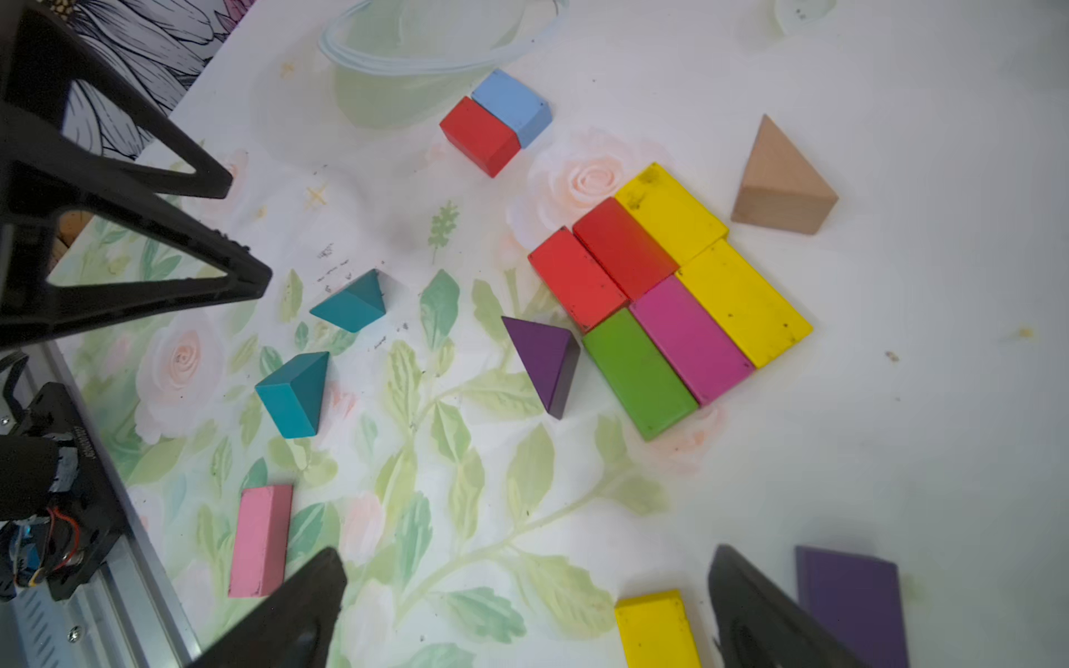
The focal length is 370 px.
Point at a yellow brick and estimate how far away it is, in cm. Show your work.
Position in the image: (656, 630)
Edges: (622, 643), (690, 626)
Size in pixels = √((690 − 622)² + (643 − 626)²) = 70 px
Physical size ≈ 2.9 cm
Distance = focal length × physical size ÷ size in pixels = 370 × 2.9 ÷ 70 = 15.3 cm
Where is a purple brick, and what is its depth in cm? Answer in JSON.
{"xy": [851, 607], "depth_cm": 14.4}
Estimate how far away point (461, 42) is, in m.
0.327
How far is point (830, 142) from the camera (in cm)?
20.7
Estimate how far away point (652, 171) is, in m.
0.219
